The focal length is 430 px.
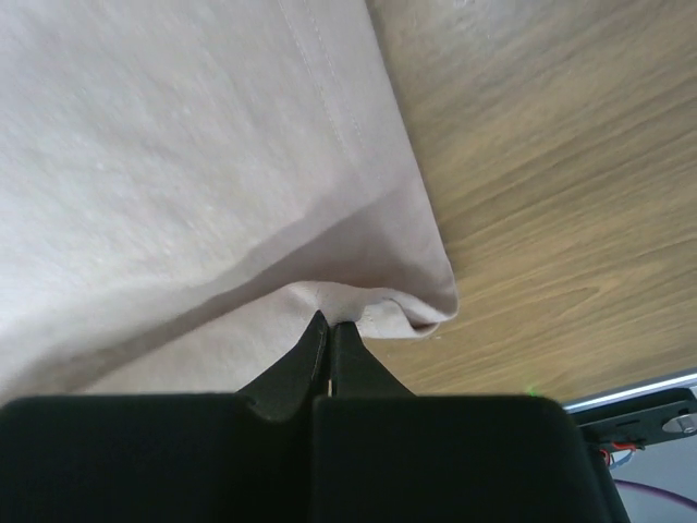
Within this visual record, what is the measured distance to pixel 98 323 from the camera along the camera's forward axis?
0.711ft

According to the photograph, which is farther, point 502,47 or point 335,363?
point 502,47

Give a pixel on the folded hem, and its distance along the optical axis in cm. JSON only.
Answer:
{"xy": [414, 305], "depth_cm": 20.0}

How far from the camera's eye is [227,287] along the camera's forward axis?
197 mm

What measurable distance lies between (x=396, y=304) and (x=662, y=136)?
118 mm

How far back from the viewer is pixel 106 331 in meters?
0.222

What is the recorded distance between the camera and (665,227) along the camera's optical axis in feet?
0.583

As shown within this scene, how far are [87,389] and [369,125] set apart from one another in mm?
243

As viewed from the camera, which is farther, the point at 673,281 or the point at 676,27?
the point at 673,281

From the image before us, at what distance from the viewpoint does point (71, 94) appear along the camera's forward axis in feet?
0.429

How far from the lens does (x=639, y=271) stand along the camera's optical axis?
0.648 feet

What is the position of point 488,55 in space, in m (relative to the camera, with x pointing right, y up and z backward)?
(0.041, 0.062, -0.126)

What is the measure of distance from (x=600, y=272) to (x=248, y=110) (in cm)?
17.0

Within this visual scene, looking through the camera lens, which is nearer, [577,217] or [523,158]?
[523,158]

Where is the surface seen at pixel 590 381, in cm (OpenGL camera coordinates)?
(15.4, -7.6, -27.3)

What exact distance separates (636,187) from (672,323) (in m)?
0.111

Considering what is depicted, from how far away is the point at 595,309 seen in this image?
218mm

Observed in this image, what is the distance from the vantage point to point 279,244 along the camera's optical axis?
0.179 meters
